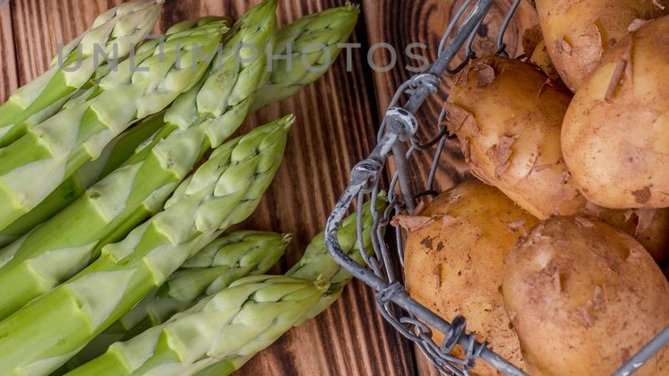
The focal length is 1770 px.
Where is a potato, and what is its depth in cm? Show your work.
Pixel: (466, 259)
Endpoints: (453, 188), (486, 370)
Size in pixels = √((486 - 453)² + (370 - 188)²) = 185 px
Physical size ≈ 3.9 cm
Depth = focal length · physical size / size in pixels = 1770 · 3.9 / 185 = 37.3 cm
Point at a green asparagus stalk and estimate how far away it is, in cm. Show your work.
Pixel: (280, 72)
Endpoints: (102, 169), (357, 18)
Size in pixels = √((357 - 102)² + (169 - 18)²) = 296 px
Physical size ≈ 7.6 cm
Depth = focal length · physical size / size in pixels = 1770 · 7.6 / 296 = 45.4 cm
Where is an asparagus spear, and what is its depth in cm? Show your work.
Pixel: (192, 284)
Endpoints: (64, 369), (278, 233)
Size in pixels = √((278 - 64)² + (369 - 233)²) = 254 px
Physical size ≈ 6.3 cm
Depth = focal length · physical size / size in pixels = 1770 · 6.3 / 254 = 43.9 cm
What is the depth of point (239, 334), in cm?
42.5
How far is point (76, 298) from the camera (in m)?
0.414
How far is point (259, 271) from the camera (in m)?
0.442
